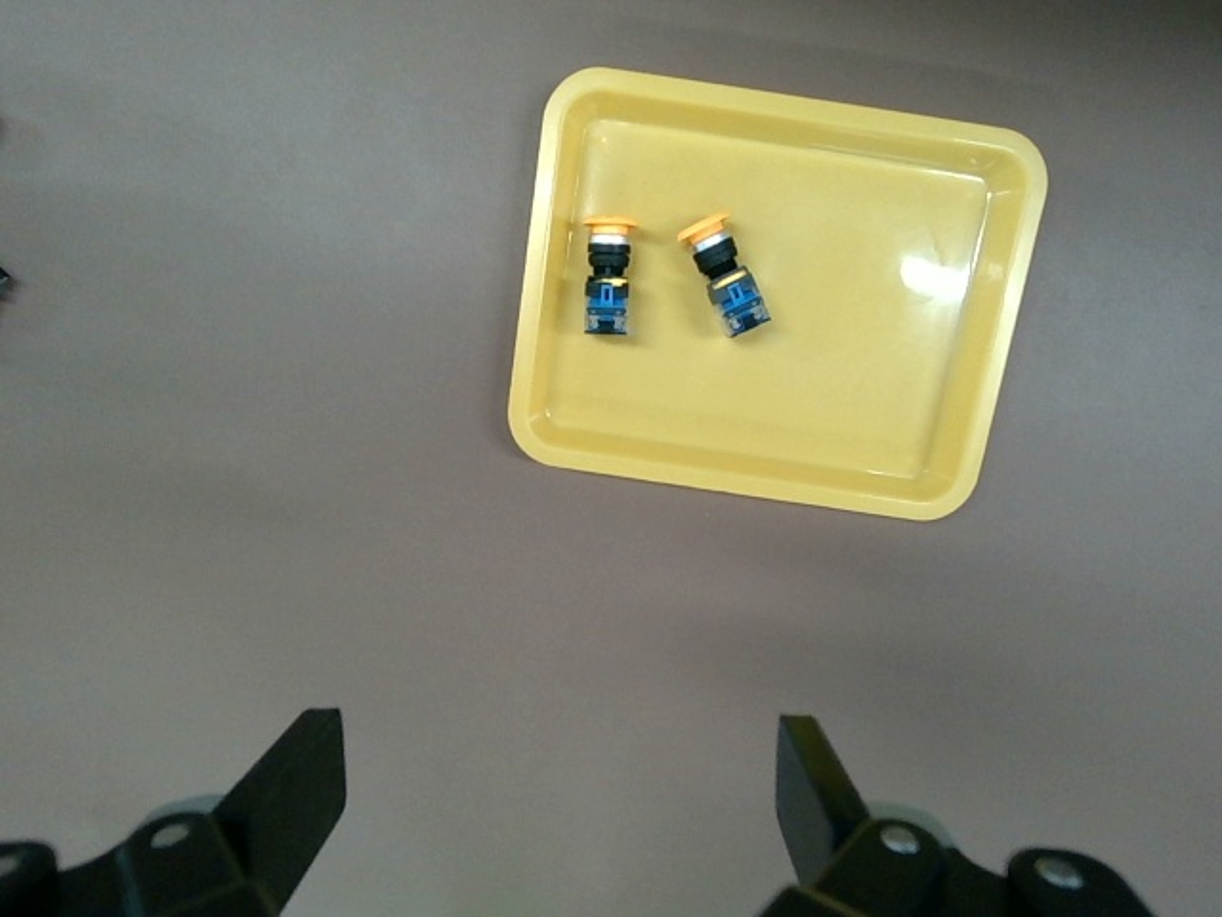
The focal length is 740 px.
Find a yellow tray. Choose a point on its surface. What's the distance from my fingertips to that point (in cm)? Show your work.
Where the fingertips would meet: at (567, 730), depth ≈ 16.4 cm
Yellow tray: at (884, 228), depth ≈ 51.1 cm
Forward = object depth - fingertip depth = 51.1 - 16.4 = 34.7 cm
Right of the fingertips ≈ 19.8 cm
Down from the fingertips ≈ -22.2 cm
Total distance = √(forward² + right² + down²) = √(34.7² + 19.8² + (-22.2)²) = 45.7 cm
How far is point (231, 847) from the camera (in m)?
0.112
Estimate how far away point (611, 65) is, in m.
0.499
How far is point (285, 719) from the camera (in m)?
0.597
